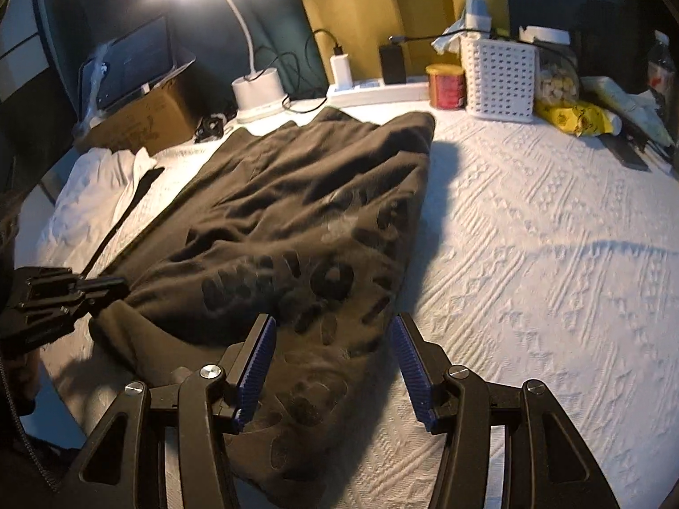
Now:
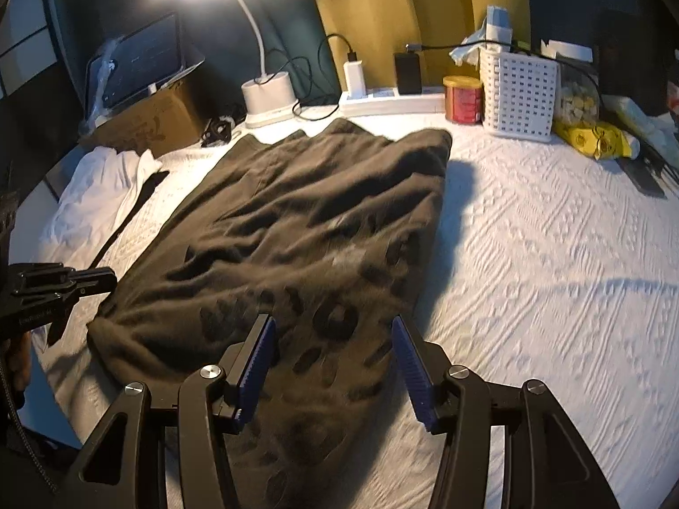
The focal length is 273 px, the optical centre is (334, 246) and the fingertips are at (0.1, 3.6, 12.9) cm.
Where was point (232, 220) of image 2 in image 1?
[230, 203]
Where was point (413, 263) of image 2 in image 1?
[402, 229]
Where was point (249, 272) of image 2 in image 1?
[249, 248]
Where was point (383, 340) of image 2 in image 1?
[378, 298]
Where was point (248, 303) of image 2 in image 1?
[248, 269]
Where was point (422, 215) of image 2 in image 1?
[409, 186]
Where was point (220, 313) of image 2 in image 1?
[221, 283]
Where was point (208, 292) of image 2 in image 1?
[208, 266]
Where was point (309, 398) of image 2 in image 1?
[311, 356]
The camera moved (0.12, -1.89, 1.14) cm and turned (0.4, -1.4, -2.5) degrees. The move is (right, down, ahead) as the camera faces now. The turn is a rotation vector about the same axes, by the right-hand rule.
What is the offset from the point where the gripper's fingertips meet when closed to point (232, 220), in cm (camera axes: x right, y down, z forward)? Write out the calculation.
In image 1: (230, 203)
Lens distortion: too large to triangulate
Depth by eye ≈ 22.5 cm
Right of the camera ≈ -8.8 cm
Down from the camera ≈ -2.2 cm
From the fingertips = (right, down, depth) − fingertips = (-8.8, -2.2, 22.5) − (0.1, 3.6, 12.9) = (-8.9, -5.8, 9.6) cm
If I closed now, would that point be between the fingertips? no
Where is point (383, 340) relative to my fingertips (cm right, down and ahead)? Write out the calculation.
In image 1: (378, 298)
Lens distortion: too large to triangulate
Depth by eye ≈ 13.5 cm
Right of the camera ≈ 2.6 cm
Down from the camera ≈ 4.9 cm
From the fingertips = (right, down, depth) − fingertips = (2.6, 4.9, 13.5) − (0.1, 3.6, 12.9) = (2.5, 1.3, 0.6) cm
If I closed now, would that point be between the fingertips? maybe
